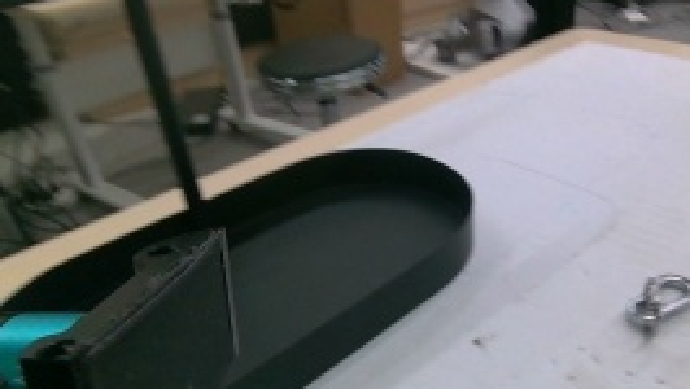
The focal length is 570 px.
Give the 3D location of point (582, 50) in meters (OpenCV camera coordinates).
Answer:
(0.287, -0.175, 0.657)

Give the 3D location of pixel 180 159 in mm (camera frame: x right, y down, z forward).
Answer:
(-95, -20, 351)

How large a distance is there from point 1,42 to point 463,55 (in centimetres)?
185.5

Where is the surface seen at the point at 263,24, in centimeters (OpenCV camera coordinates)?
(-33.3, -71.7, 250.3)

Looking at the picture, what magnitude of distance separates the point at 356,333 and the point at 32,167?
2.137m

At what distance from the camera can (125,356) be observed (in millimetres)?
66

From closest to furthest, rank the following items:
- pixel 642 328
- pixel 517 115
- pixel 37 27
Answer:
1. pixel 642 328
2. pixel 517 115
3. pixel 37 27

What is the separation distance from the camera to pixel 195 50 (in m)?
1.960

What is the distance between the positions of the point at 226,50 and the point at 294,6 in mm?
525

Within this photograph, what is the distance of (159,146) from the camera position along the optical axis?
2247 mm

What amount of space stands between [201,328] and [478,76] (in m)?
0.642

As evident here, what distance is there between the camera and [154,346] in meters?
0.071

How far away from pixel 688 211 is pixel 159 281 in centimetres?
37.4

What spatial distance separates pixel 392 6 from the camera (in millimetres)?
2296

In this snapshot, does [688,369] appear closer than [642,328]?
Yes

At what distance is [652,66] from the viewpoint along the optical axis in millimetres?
585

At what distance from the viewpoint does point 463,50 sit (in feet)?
8.348

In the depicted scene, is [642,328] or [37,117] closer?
[642,328]

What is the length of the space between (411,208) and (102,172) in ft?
6.335

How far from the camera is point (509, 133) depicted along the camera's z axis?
1.590 feet

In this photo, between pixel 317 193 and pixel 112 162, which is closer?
pixel 317 193

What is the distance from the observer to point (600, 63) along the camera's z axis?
0.610 metres

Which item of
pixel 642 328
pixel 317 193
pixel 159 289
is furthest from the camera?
pixel 317 193
